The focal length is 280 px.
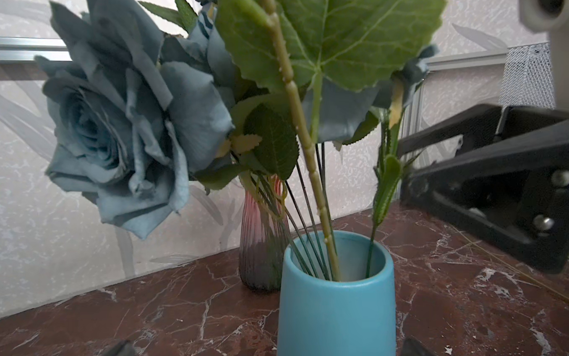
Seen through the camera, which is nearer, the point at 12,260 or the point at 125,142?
the point at 125,142

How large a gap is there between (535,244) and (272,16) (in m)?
0.158

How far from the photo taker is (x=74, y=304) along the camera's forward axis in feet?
1.500

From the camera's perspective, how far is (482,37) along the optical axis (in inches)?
28.52

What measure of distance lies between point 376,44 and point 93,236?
0.598 meters

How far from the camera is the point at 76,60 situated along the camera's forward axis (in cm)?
9.3

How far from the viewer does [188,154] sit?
0.107 metres

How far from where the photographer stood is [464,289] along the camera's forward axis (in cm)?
49.6

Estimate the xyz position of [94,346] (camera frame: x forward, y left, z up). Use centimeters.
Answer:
(37.6, 27.3, -22.6)

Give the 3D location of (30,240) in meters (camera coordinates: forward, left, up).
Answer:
(0.464, 0.449, -0.103)

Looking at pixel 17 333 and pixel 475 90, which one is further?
pixel 475 90

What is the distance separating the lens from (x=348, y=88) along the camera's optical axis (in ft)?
0.331

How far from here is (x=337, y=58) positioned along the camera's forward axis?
99 mm

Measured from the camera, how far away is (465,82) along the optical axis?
767 millimetres

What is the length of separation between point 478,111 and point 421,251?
48.7 centimetres

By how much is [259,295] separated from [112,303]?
0.255 m

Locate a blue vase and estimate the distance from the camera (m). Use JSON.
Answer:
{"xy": [334, 336], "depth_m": 0.157}

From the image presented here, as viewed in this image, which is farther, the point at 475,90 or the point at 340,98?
the point at 475,90
